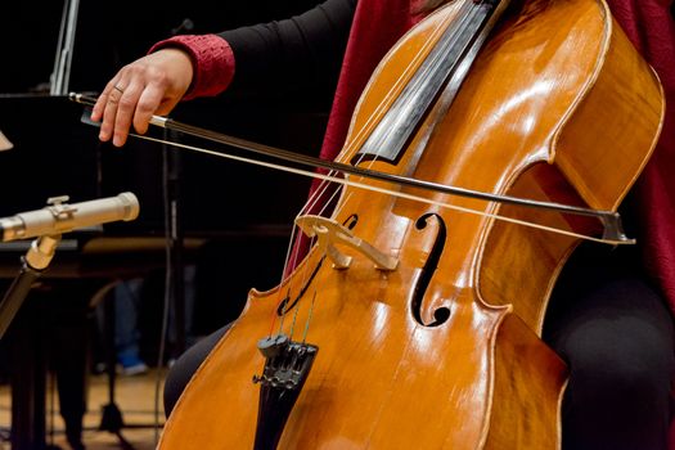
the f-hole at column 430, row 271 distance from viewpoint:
1.7 meters
